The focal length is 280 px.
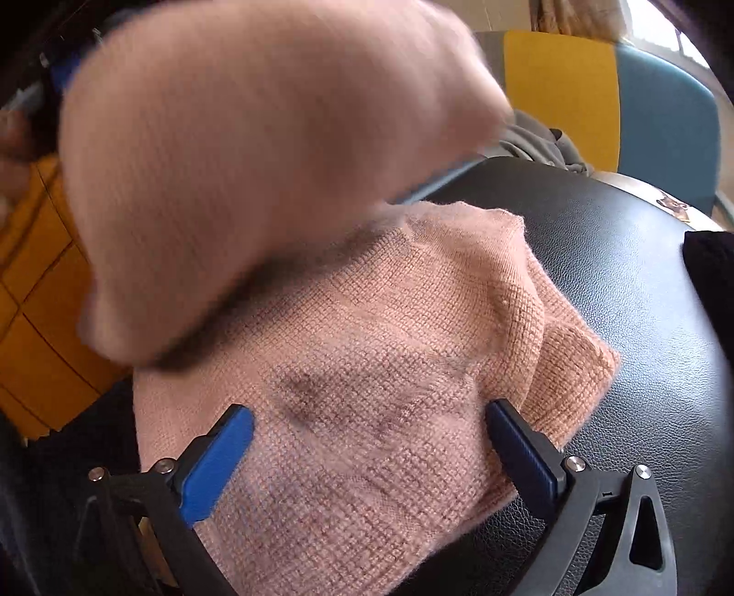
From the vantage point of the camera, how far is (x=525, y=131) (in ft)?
1.798

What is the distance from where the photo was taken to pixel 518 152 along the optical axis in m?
0.534

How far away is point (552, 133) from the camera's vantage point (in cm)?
53.9

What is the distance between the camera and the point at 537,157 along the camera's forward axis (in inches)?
20.86

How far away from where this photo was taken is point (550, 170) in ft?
1.007

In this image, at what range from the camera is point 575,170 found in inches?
21.41

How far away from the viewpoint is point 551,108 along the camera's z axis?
0.532 m
